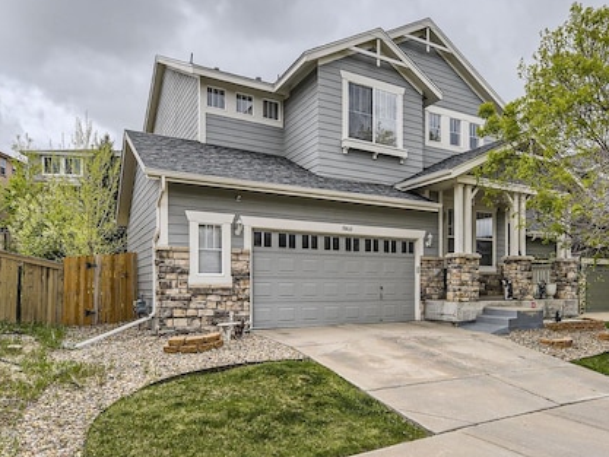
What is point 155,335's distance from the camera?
376 inches

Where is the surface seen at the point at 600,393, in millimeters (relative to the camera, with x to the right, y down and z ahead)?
(4322, 2406, 6294)

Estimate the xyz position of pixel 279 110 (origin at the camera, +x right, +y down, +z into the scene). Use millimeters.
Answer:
(-669, -3490, 14238)

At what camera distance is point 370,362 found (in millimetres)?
7411

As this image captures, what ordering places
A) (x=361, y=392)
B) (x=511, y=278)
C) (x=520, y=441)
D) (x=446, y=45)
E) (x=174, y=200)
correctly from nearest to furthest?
(x=520, y=441) < (x=361, y=392) < (x=174, y=200) < (x=511, y=278) < (x=446, y=45)

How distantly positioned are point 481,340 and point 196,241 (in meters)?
6.24

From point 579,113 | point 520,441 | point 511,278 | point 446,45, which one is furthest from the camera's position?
point 446,45

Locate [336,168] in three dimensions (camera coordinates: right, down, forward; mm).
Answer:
(895, -1574, 12468)

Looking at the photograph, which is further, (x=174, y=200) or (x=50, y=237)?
(x=50, y=237)

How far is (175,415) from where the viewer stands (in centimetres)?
505

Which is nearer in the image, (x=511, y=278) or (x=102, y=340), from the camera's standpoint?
(x=102, y=340)

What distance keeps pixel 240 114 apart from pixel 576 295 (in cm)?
1113

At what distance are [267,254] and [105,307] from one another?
480cm

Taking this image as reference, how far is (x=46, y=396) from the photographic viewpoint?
5.74m

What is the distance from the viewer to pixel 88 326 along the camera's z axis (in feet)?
39.5

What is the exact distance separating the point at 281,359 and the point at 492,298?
7738 millimetres

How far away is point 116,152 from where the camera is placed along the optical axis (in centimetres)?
2129

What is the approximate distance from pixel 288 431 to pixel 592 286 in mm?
15925

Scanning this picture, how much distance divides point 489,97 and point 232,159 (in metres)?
10.1

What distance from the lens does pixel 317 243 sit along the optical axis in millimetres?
11181

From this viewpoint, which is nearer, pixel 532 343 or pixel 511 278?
pixel 532 343

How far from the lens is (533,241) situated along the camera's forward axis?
48.3 feet

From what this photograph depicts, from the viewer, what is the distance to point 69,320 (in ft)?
39.3
